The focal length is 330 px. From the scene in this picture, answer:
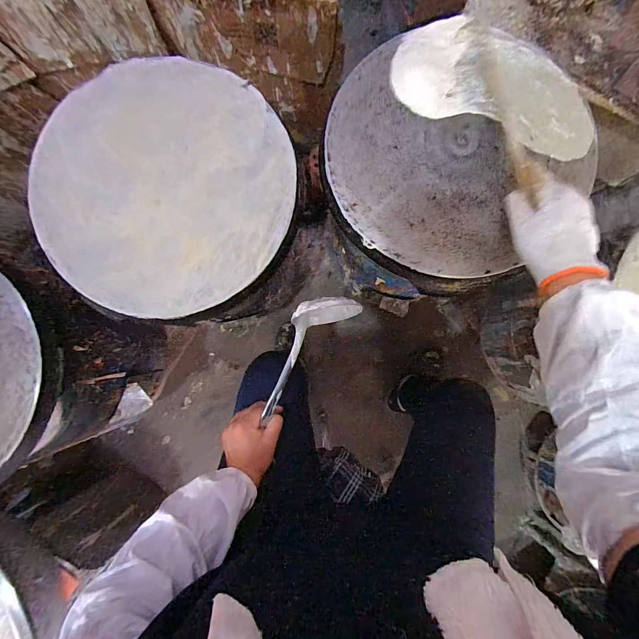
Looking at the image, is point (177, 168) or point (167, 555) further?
point (177, 168)

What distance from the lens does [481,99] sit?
0.476 meters

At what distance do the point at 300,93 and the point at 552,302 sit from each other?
2.762 feet

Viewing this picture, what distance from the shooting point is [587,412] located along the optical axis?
0.316 metres

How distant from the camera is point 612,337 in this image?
311mm

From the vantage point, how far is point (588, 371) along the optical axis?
0.320 meters

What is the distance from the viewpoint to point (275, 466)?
54.2cm

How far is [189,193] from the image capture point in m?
0.478

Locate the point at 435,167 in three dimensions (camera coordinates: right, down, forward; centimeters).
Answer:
(16.8, -22.0, 47.0)

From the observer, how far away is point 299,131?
105.4cm

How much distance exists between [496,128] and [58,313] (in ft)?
2.519

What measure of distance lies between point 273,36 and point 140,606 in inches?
39.60

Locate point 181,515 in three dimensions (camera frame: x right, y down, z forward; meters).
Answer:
(-0.173, 0.246, 0.409)

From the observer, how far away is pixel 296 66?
0.787 m

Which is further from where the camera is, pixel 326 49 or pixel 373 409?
pixel 373 409

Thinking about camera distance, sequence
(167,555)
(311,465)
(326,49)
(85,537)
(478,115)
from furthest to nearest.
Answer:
(85,537) > (326,49) > (311,465) > (478,115) > (167,555)

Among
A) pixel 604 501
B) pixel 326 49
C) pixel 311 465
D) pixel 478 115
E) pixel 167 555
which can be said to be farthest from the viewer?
pixel 326 49

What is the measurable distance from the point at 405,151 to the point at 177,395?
1.063 m

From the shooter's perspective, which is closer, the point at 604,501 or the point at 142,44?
the point at 604,501

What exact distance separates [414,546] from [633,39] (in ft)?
3.124

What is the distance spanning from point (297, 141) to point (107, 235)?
2.619 feet

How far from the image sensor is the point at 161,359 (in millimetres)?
876

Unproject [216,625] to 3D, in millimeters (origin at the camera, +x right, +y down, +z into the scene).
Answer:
(-68, 204, 217)
